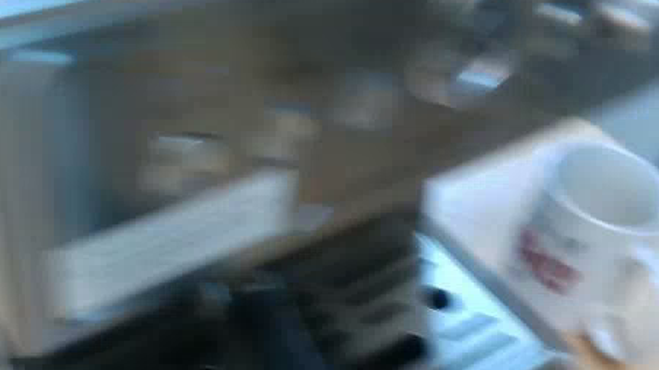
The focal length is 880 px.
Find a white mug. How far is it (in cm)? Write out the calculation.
Position in the image: (607, 204)
Edges: (572, 329), (653, 166)
Size in the image = sqrt((653 - 572)^2 + (329 - 166)^2) = 182 px
True size ≈ 11.3 cm
Depth = focal length * true size / size in the image = 880 * 11.3 / 182 = 54.6 cm
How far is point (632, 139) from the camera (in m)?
1.45
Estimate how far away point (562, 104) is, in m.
0.31
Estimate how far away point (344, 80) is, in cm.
23.1
